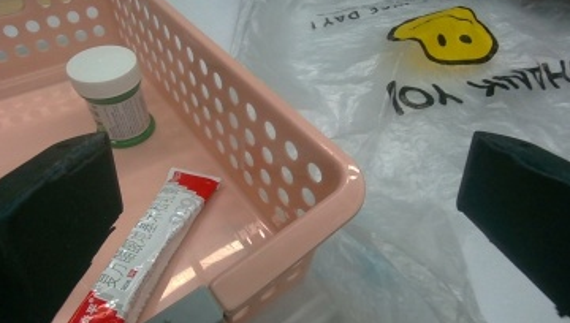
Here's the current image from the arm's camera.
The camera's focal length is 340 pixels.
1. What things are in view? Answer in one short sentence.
A pink basket holding a white-capped bottle and a red and white packet, a clear plastic bag with a yellow smiley, and two black gripper fingers.
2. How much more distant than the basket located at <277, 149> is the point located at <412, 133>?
0.105m
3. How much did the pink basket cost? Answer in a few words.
Can't tell from the photo.
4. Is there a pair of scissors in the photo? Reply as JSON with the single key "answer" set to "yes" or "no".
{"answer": "no"}
